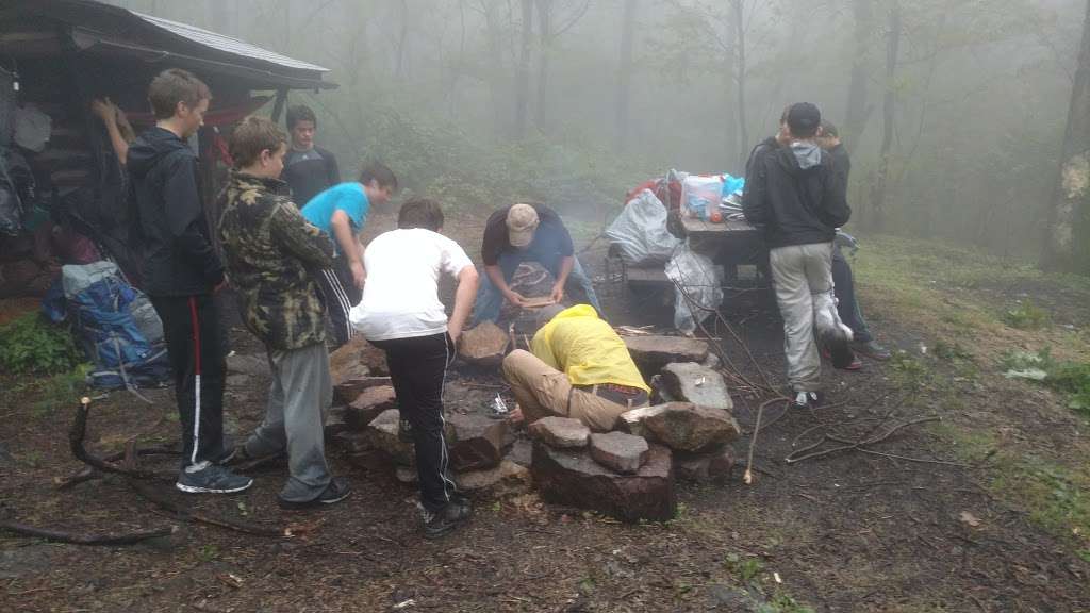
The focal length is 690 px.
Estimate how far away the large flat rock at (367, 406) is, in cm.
426.2
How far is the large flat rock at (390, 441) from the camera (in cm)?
390.8
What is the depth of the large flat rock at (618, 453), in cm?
360.9
